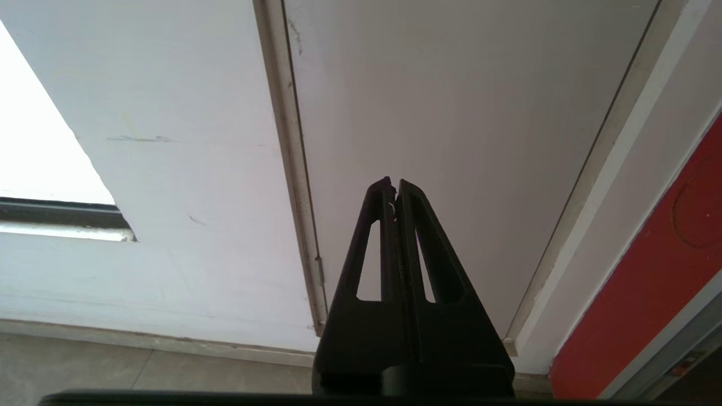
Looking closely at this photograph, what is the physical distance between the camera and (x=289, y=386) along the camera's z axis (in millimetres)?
1112

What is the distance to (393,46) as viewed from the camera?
21.54 inches

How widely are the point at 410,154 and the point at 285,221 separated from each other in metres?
0.300

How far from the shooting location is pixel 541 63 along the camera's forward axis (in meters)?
0.538

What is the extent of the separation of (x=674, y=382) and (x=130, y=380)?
1.397 m

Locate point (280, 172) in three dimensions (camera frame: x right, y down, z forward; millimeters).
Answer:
(-152, -65, 687)

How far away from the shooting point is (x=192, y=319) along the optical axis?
108.1 centimetres

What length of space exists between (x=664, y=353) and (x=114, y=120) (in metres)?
1.024

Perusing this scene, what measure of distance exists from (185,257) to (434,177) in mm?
622

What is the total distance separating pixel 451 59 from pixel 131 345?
4.311 ft

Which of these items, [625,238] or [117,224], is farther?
[117,224]

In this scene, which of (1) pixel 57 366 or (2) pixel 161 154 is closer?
(2) pixel 161 154

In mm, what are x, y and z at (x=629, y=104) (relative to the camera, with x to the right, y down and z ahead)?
(409, -156, 556)

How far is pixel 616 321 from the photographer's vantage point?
0.711 metres

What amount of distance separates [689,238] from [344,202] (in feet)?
1.876

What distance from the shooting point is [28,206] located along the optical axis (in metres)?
0.936

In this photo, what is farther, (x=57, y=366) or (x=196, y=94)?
(x=57, y=366)

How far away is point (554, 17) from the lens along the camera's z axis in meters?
0.498

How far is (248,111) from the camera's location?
0.611 meters

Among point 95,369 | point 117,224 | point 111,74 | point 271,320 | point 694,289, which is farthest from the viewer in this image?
point 95,369

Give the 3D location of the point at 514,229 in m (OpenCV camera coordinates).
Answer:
(0.314, 0.046, 0.751)

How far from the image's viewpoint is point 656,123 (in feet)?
1.776

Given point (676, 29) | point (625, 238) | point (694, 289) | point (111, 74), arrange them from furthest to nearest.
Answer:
point (625, 238)
point (111, 74)
point (694, 289)
point (676, 29)
